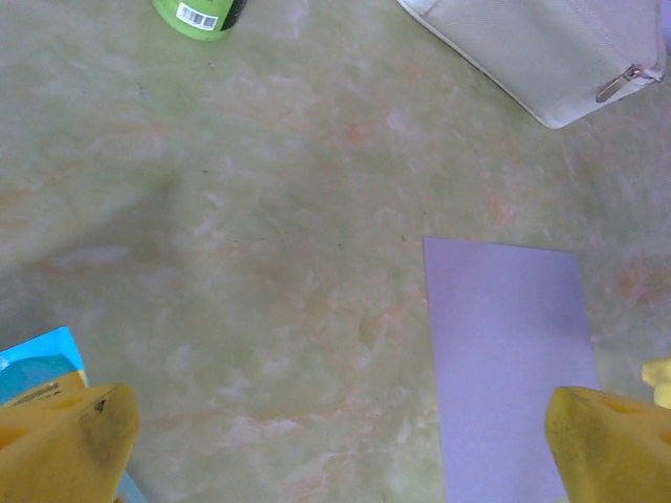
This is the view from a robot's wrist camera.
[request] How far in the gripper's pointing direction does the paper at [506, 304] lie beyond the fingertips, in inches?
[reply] 7.9 inches
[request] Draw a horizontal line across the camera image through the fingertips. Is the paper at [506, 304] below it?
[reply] No
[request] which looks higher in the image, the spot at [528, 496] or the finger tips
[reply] The finger tips
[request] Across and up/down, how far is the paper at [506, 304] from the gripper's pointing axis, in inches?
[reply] 5.2 inches right, 4.9 inches down
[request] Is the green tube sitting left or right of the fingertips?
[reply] Left
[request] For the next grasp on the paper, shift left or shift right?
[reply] Right
